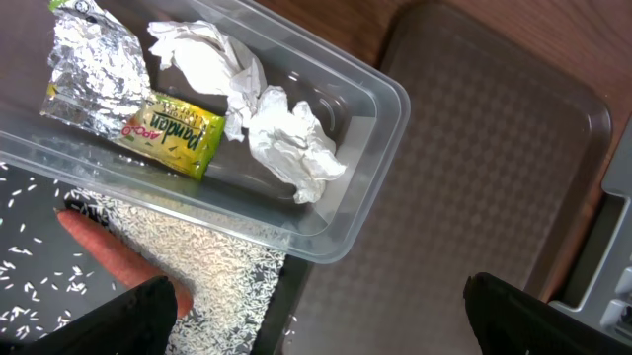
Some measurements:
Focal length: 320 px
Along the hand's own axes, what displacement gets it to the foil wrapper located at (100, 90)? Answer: 16.4 cm to the left, then 2.6 cm up, then 17.4 cm forward
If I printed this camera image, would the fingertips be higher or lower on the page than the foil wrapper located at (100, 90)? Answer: lower
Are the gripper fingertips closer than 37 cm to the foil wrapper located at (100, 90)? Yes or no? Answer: yes
